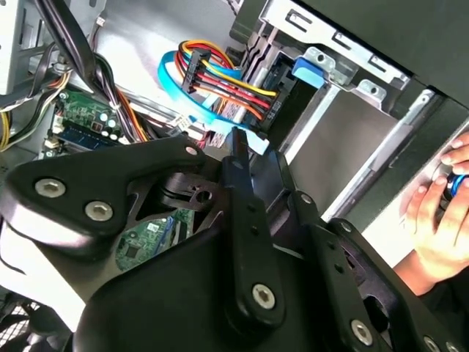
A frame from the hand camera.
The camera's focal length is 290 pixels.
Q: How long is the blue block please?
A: 1.8 centimetres.
